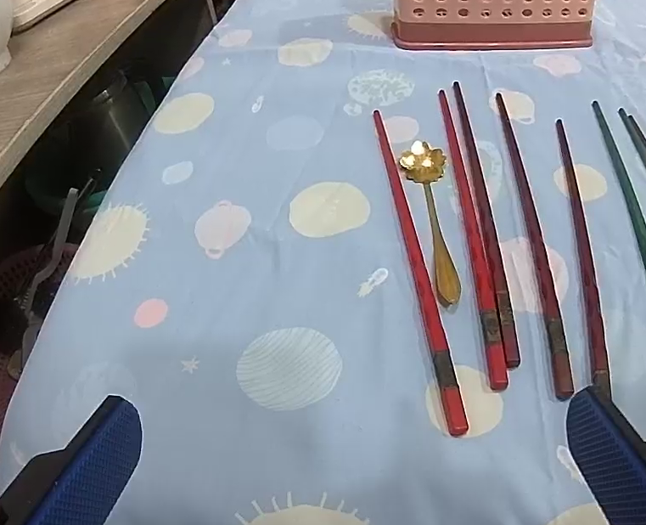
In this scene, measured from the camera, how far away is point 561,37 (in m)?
0.40

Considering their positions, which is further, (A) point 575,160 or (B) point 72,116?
(B) point 72,116

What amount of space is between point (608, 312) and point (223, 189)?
0.24 m

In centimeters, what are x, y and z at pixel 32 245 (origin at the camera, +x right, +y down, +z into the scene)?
(-41.3, -2.1, 66.1)

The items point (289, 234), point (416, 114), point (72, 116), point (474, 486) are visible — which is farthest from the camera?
point (72, 116)

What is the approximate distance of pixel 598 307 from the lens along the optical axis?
0.23 metres

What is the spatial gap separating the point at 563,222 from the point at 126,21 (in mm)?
460

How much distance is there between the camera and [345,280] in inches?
10.54

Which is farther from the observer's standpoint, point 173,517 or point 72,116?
point 72,116

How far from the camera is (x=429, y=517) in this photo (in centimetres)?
18.3

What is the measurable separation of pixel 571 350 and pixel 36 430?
0.27m

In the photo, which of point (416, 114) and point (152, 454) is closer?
point (152, 454)

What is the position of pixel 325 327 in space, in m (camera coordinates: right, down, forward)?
(0.001, 0.031, 0.250)

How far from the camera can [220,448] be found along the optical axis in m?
0.22

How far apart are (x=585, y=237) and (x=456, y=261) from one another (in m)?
0.07

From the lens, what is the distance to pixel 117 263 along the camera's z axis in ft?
0.99

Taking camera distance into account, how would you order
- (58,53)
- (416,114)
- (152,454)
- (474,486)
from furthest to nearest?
(58,53)
(416,114)
(152,454)
(474,486)

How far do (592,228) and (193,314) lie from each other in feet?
0.73

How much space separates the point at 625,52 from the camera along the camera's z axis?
0.39 metres

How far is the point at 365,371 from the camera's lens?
231 millimetres

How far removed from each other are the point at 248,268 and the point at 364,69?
21.1 cm

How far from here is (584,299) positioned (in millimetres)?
235

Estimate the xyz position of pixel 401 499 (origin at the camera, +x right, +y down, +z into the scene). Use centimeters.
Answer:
(3.0, 9.4, 19.0)
